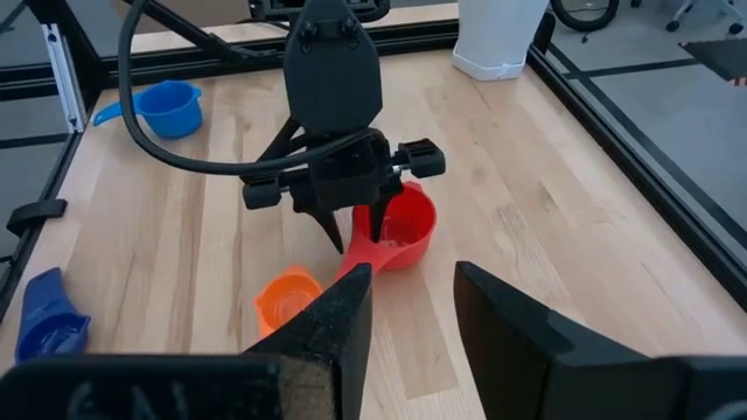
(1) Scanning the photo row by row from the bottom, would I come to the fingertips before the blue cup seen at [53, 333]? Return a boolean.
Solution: False.
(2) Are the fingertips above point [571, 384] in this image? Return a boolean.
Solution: True.
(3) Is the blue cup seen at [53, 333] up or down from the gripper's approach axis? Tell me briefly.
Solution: You'd move down.
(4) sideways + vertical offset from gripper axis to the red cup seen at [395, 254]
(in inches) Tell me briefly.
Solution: Move the gripper 0.3 in right and 4.0 in down.
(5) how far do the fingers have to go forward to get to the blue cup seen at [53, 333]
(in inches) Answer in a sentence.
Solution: To be level with the blue cup seen at [53, 333], the gripper must still advance 7.5 in.
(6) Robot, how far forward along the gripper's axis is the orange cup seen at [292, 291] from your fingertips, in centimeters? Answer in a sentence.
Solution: The along-axis distance from the fingertips to the orange cup seen at [292, 291] works out to 21.8 cm.
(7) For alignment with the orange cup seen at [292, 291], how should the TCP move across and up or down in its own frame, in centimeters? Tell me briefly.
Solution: You'd move 9.1 cm left and 14.3 cm down.
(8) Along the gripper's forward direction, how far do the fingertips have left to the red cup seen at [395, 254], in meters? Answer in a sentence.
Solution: The red cup seen at [395, 254] lies ahead of the gripper tips, along the gripper axis, by 0.216 m.
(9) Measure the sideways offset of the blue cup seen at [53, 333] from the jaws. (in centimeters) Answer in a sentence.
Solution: The lateral shift required before the jaws line up with the blue cup seen at [53, 333] is 31.1 cm left.
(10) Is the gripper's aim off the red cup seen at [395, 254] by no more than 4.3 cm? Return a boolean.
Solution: false
